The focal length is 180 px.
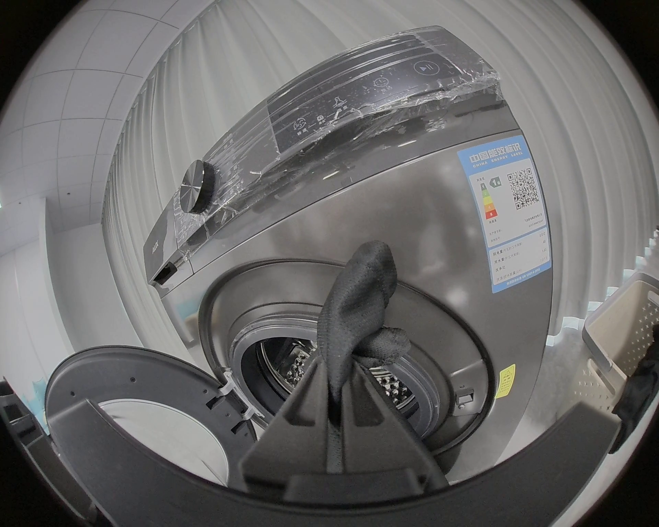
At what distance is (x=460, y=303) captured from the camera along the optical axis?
0.410 ft

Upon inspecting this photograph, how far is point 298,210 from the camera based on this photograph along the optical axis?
0.142 m

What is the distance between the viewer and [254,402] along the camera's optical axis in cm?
28.5

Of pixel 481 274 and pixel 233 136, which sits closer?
pixel 481 274

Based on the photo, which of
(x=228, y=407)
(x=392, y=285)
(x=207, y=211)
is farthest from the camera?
(x=228, y=407)

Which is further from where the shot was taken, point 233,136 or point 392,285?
point 233,136

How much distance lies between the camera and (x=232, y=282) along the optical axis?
197 millimetres

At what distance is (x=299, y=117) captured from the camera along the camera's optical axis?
0.119 metres

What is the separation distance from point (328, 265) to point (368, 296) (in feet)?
0.227

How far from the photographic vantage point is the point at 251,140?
0.139 metres

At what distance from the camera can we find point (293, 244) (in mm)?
153

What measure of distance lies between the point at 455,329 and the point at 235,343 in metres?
0.282

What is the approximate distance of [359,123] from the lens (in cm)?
10.4

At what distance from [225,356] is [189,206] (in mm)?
260

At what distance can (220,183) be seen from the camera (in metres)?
0.156

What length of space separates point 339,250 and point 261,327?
144mm

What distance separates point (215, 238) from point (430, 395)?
1.008 feet

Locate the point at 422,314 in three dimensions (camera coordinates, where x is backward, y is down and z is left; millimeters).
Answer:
(-141, 45, -79)

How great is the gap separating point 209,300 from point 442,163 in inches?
12.15

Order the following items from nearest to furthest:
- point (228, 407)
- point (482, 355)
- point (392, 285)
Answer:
point (392, 285) < point (482, 355) < point (228, 407)

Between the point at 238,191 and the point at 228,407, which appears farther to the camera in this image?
the point at 228,407

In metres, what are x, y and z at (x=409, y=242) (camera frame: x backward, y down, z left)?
(-0.125, -0.016, -0.058)

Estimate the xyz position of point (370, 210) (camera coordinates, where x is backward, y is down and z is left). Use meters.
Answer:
(-0.127, -0.039, -0.030)
